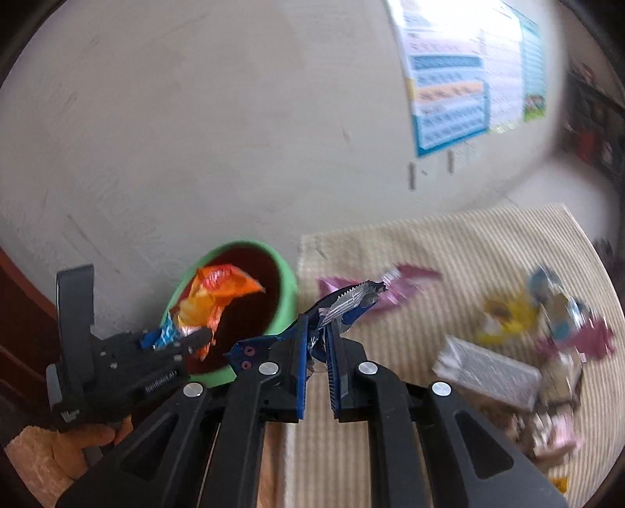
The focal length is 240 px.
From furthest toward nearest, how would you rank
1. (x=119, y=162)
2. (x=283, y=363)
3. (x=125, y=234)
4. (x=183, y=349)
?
(x=125, y=234), (x=119, y=162), (x=183, y=349), (x=283, y=363)

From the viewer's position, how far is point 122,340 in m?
0.170

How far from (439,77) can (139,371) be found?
0.770 metres

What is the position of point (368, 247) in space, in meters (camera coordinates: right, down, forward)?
(0.080, -0.023, 0.342)

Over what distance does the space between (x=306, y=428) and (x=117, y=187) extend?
0.491m

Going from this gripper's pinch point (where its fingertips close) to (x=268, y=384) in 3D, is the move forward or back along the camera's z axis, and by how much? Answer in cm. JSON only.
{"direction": "back", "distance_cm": 5.5}

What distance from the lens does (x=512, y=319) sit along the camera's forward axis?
0.586 feet

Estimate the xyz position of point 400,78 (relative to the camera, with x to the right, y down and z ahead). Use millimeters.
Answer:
(197, -418, 395)

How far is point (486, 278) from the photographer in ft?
0.834

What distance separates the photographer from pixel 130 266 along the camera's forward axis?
426 millimetres

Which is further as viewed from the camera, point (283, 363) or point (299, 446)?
point (299, 446)

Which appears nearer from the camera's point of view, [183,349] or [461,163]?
[183,349]

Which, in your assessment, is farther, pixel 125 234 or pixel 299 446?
pixel 125 234

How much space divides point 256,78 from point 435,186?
604mm

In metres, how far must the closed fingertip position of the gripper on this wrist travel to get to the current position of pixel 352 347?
0.036

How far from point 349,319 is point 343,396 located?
86mm

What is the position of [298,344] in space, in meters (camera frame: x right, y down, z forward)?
(-0.006, 0.034, 0.097)

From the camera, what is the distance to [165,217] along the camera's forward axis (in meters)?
0.404

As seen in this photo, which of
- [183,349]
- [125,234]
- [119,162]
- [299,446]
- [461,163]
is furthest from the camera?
[461,163]

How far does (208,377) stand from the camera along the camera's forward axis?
233mm

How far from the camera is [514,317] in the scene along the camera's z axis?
0.594ft

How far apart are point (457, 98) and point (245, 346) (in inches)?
30.33

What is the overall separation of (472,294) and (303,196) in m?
0.389

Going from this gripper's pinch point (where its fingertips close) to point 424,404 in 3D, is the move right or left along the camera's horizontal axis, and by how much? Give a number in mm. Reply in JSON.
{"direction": "right", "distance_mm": 36}

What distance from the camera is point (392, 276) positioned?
298mm

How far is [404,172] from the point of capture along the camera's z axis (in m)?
0.579

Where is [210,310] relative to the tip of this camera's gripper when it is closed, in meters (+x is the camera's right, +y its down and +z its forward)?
(-0.098, 0.007, 0.079)
